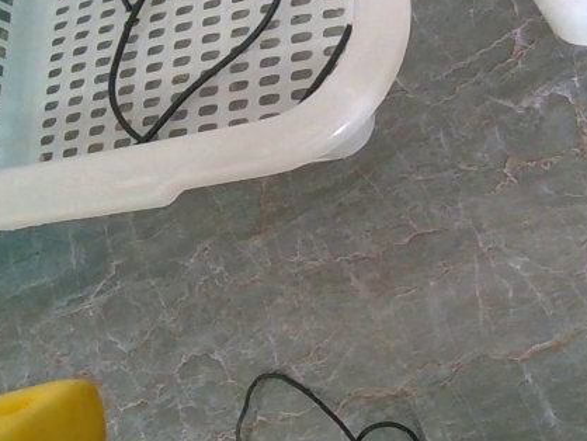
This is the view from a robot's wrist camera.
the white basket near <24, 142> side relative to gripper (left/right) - left
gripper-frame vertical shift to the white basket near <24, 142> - down: 0.023 meters
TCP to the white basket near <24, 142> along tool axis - 0.199 meters
